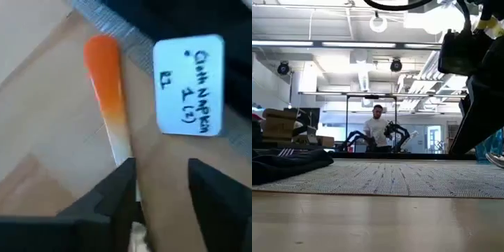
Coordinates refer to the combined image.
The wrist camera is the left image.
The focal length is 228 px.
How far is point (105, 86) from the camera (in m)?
0.138
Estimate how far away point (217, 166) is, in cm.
12.8
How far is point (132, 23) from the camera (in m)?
0.145
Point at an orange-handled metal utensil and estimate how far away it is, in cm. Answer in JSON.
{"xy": [109, 98], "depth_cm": 13.7}
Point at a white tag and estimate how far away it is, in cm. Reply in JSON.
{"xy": [190, 84], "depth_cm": 11.8}
